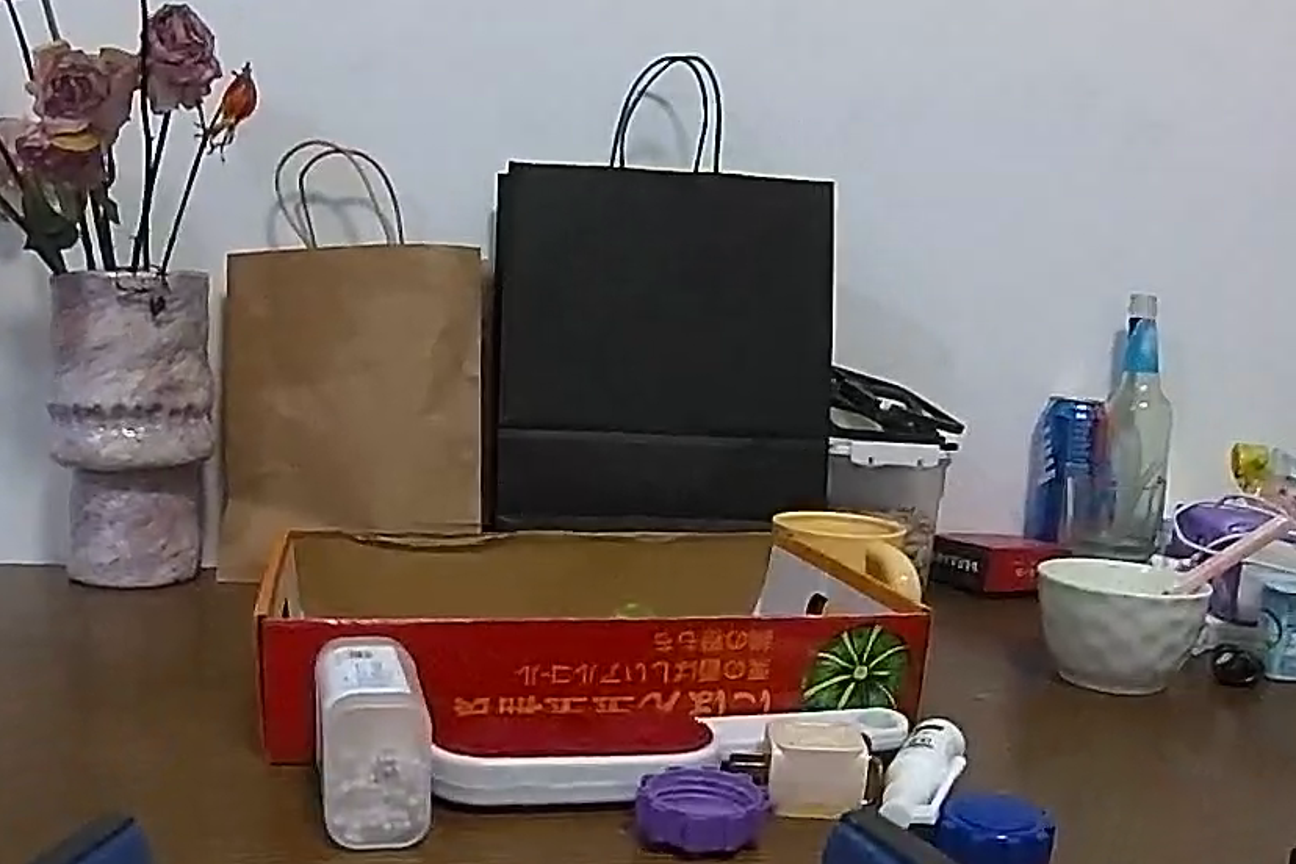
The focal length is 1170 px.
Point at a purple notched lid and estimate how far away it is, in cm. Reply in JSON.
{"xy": [702, 813], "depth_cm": 44.3}
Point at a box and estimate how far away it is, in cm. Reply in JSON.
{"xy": [554, 630], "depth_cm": 53.2}
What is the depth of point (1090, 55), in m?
0.94
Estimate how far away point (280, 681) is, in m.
0.52
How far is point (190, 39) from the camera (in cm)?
72.5
